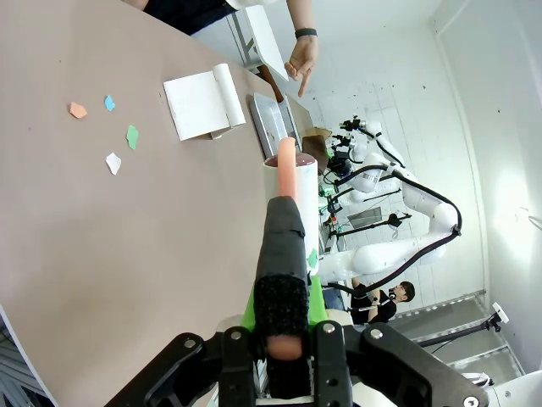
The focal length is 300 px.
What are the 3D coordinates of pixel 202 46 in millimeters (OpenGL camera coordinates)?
(-172, 401, -618)

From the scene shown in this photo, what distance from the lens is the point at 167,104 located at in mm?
441

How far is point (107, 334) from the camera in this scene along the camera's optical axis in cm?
24.8

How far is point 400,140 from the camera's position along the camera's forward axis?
3.840 metres

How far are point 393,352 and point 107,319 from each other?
0.268 m

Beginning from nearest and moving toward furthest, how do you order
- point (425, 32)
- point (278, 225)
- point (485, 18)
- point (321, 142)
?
point (278, 225), point (321, 142), point (485, 18), point (425, 32)

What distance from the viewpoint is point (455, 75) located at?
3.218 metres

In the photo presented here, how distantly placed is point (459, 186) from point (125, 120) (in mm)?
4242

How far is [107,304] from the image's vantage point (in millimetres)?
260

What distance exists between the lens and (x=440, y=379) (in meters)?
0.070

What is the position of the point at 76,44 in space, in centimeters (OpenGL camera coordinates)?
(-23.6, 20.5, -26.2)

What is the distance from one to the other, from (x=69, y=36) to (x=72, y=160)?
158mm

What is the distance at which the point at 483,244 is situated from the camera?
3619 millimetres

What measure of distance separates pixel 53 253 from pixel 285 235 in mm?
215

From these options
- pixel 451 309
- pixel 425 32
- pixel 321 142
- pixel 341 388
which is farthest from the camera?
pixel 451 309

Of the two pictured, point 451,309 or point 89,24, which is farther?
point 451,309

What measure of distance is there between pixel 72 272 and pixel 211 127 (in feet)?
1.059

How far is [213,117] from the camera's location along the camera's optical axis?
1.551 feet

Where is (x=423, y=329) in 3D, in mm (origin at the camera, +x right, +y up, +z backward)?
(2061, -1551, -3796)

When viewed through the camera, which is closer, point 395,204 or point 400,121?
point 395,204

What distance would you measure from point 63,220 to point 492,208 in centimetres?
398.2

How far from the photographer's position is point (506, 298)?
2862mm

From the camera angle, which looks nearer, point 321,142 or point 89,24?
point 89,24
